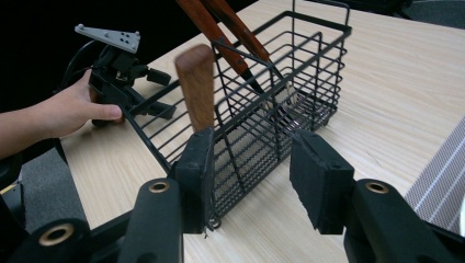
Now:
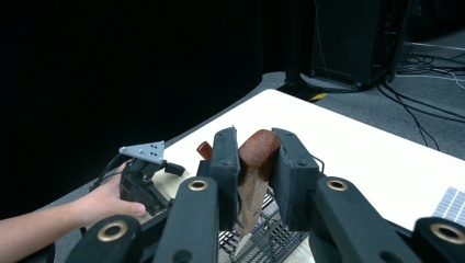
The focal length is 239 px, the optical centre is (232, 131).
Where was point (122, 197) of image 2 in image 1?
[92, 100]
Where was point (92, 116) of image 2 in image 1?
[73, 50]
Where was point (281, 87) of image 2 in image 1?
hidden
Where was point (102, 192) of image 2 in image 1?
[67, 93]
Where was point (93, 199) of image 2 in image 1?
[57, 102]
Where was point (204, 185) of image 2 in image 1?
on the gripper
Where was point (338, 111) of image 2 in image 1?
hidden
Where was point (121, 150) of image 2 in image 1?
[77, 28]
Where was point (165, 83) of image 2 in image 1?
[151, 12]
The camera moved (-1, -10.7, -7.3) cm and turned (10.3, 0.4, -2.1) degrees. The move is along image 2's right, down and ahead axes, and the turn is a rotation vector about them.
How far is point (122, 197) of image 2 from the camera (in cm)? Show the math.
Same point in image 1: (92, 100)
Lens distortion: small
Corrected for the turn = (92, 100) rotated by (-10.3, -0.4, 2.1) degrees = (91, 138)
Parallax in y = 138 - 197 = -59 px
Pixels from centre = 138 - 131 = 7 px
Depth = (focal length * move down - pixels from centre * move ahead) / parallax = (239 * (-10.7) - 7 * (-7.3)) / (-59) = (-2557.3 - (-51.1)) / (-59) = -2506.2 / (-59) = 42.5 cm
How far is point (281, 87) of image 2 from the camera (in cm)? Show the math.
Same point in image 1: hidden, so can't triangulate
Estimated depth ≈ 184.2 cm
